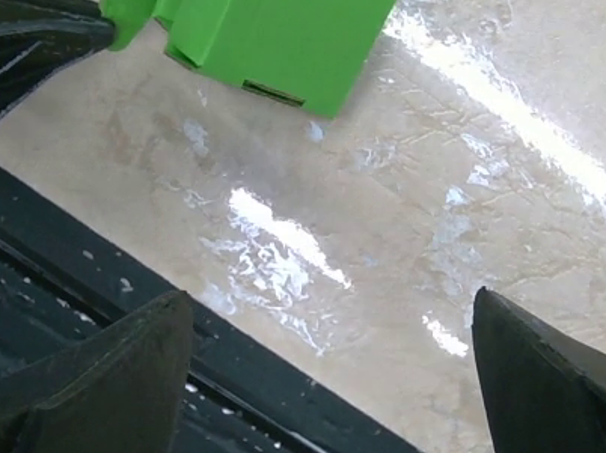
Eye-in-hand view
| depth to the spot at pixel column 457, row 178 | 0.29 m |
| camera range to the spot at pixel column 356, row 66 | 0.26 m |
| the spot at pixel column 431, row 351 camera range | 0.31 m |
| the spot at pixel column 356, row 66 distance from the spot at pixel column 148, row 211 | 0.13 m |
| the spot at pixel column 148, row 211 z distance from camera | 0.31 m |
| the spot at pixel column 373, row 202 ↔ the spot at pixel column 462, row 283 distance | 0.06 m |
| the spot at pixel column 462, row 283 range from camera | 0.30 m |
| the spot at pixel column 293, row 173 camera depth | 0.30 m |
